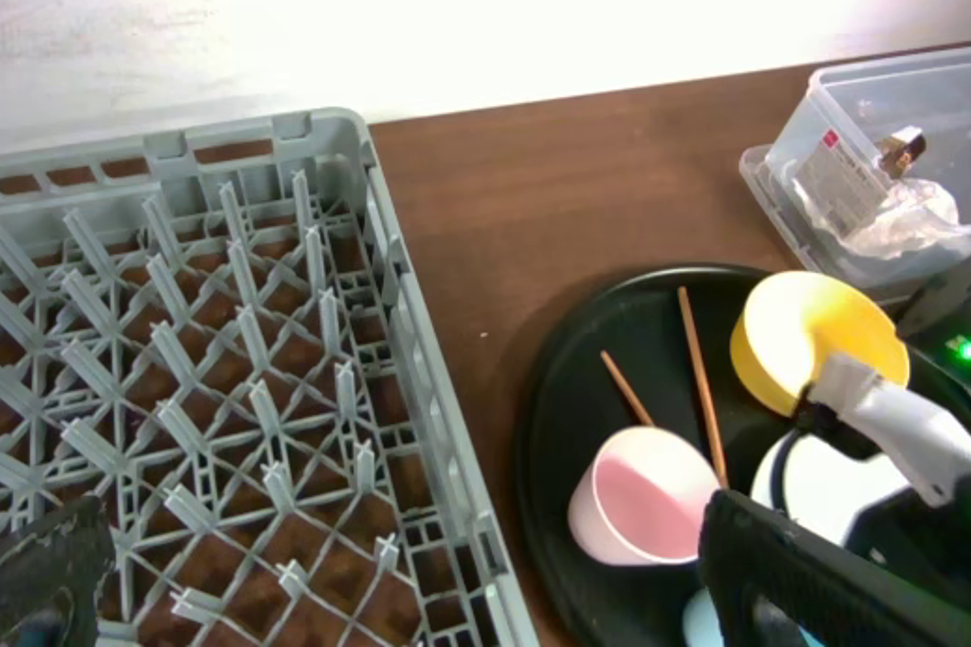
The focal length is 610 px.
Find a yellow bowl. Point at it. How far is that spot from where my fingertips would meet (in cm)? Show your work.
Where the fingertips would meet: pixel (404, 526), depth ≈ 9.5 cm
Yellow bowl: pixel (811, 318), depth ≈ 49.7 cm
Forward = object depth - fingertip depth = 49.7 - 9.5 = 40.2 cm
Right of the fingertips ≈ 33.1 cm
Down from the fingertips ≈ -2.8 cm
Straight-line distance = √(forward² + right² + down²) = √(40.2² + 33.1² + (-2.8)²) = 52.1 cm
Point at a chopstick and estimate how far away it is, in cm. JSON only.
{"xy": [685, 307], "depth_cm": 50.6}
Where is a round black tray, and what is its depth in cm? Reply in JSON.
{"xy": [620, 603], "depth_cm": 39.3}
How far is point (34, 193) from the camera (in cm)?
46.0
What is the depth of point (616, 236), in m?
0.553
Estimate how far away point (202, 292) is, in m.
0.477
